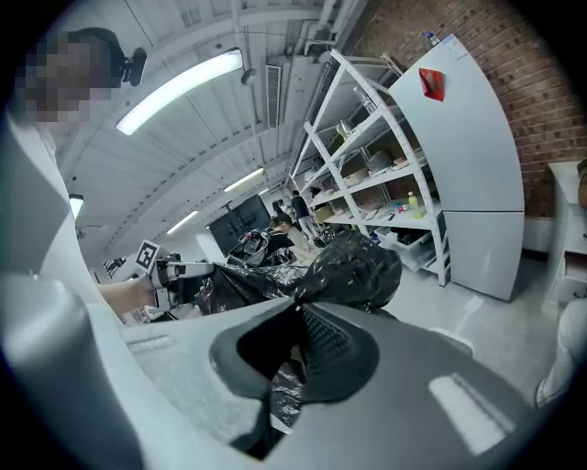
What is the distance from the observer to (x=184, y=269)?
0.223 metres

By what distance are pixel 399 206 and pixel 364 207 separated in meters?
1.097

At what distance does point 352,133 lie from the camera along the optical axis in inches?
38.39

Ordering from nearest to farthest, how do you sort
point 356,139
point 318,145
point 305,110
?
point 356,139 < point 318,145 < point 305,110

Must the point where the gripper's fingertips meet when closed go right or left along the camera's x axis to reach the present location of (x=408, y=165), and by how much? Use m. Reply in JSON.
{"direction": "right", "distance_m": 0.817}

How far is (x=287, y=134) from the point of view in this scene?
3.308 meters

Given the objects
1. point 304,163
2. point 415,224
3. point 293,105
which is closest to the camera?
point 415,224

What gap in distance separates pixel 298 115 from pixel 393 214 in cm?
235.6

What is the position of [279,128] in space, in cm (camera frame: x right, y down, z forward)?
(-35.6, -248.0, 285.6)

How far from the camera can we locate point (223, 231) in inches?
97.78

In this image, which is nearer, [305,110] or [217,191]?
[305,110]

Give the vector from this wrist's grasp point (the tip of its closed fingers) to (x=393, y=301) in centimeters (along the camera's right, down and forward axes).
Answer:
(95.2, 60.7, 94.6)

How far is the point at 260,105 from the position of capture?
6.038 feet

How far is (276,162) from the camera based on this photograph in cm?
450.2

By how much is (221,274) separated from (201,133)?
2634 millimetres

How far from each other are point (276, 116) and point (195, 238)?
14.989 ft

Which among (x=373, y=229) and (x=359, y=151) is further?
(x=373, y=229)

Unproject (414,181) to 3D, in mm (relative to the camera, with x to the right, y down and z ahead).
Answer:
(1405, -592, 1256)

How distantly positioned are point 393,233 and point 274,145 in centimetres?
377.2

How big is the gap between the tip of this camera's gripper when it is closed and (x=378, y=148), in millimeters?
2071

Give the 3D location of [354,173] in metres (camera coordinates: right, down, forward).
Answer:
(0.823, -0.789, 1.706)

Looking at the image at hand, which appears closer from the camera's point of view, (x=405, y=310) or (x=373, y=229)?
(x=405, y=310)

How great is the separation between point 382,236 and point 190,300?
1.636m

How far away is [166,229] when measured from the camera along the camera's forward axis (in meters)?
3.670

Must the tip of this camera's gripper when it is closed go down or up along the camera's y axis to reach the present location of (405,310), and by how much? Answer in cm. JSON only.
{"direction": "down", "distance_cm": 62.5}

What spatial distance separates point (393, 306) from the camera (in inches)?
39.83

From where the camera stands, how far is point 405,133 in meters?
1.016
